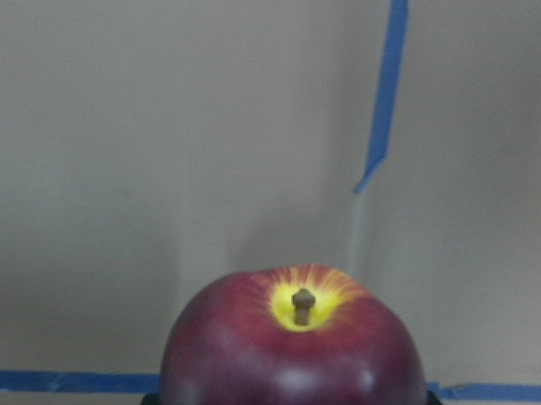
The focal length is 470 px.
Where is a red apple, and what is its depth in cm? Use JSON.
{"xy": [293, 378], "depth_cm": 12.4}
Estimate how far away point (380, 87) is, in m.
0.220
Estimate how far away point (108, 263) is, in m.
0.212
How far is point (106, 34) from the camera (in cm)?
20.0
